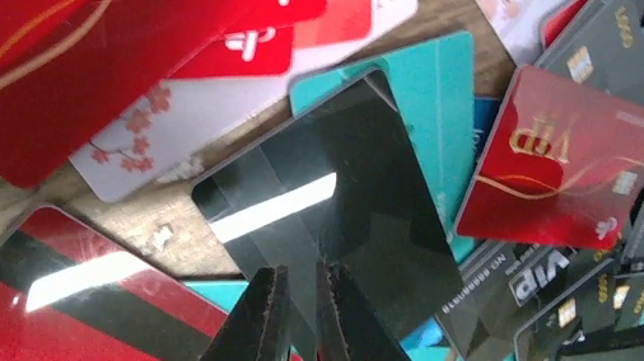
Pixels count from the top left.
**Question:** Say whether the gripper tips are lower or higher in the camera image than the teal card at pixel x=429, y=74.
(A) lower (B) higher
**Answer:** (A)

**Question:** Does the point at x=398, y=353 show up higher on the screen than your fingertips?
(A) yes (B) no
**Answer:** (B)

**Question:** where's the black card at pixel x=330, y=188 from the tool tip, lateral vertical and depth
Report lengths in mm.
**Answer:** 7 millimeters to the right / 2 millimeters up / 34 millimeters forward

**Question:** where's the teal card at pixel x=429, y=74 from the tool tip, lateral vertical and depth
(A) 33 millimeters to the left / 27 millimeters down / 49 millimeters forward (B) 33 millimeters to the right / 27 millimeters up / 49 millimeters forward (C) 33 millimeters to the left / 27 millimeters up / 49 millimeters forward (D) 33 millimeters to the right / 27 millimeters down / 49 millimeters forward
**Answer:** (B)

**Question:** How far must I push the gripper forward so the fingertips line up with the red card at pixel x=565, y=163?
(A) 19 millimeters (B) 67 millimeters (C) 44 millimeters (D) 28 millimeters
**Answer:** (B)

